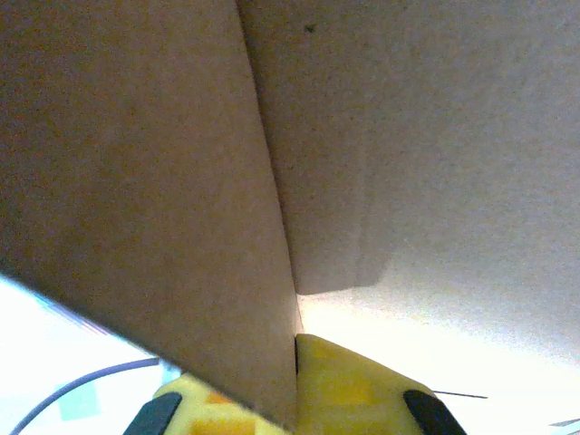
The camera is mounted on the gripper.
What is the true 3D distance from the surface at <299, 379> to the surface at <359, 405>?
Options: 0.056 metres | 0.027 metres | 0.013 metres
0.013 metres
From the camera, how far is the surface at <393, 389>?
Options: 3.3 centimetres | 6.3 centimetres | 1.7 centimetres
6.3 centimetres
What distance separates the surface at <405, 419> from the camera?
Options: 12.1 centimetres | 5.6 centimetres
5.6 centimetres
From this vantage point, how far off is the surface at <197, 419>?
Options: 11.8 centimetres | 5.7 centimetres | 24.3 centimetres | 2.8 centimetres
5.7 centimetres
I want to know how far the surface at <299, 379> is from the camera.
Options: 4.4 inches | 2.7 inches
2.7 inches
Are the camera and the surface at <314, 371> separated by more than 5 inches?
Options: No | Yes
No
